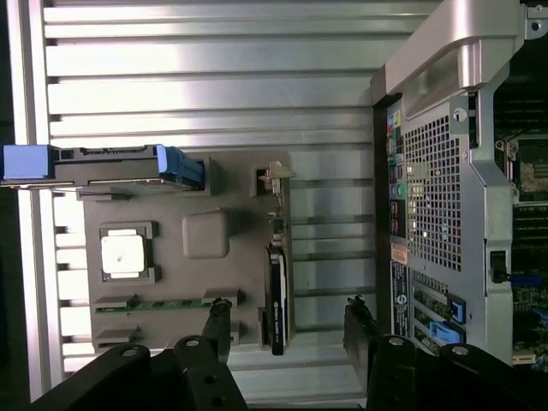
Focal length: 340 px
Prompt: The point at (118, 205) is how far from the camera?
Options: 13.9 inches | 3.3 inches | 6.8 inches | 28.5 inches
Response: 13.9 inches

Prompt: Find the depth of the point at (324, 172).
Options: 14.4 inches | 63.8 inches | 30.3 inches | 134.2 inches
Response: 14.4 inches

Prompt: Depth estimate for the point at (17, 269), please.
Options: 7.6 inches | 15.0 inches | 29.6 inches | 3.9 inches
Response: 15.0 inches

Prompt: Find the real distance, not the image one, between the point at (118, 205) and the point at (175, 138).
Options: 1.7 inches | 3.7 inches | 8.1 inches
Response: 3.7 inches

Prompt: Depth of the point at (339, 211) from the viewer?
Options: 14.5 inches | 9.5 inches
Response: 14.5 inches

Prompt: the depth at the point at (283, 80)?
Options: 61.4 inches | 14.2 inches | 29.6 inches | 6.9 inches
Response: 14.2 inches

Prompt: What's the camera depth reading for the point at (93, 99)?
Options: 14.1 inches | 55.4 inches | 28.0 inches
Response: 14.1 inches

